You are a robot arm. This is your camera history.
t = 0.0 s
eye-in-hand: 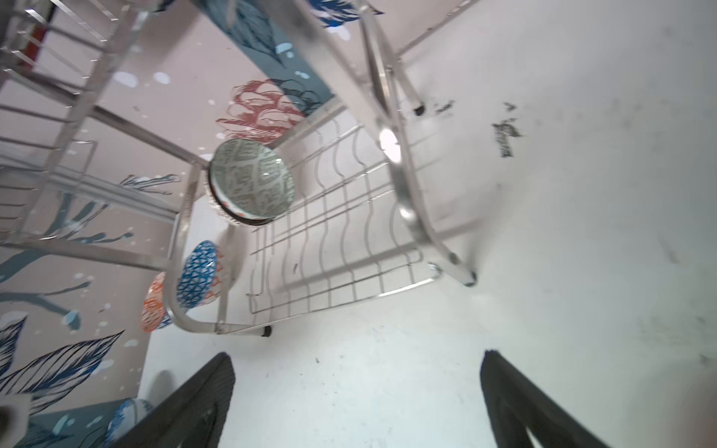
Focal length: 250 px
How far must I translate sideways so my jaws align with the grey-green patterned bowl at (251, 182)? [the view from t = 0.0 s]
163 millimeters left

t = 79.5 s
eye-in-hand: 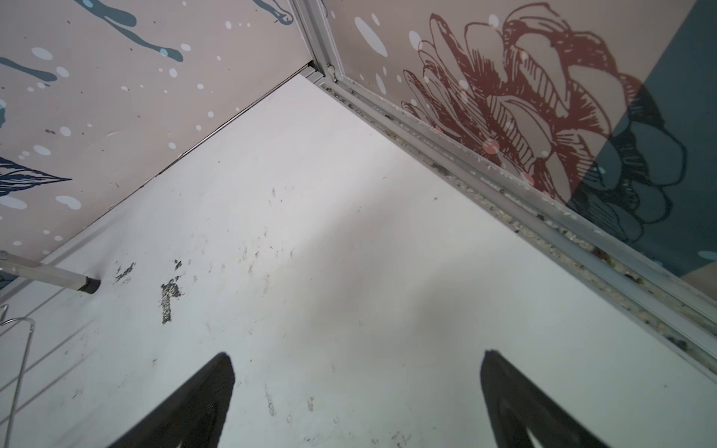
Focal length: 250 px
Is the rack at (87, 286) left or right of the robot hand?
Left

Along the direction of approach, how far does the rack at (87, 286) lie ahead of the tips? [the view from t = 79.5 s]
173 millimeters

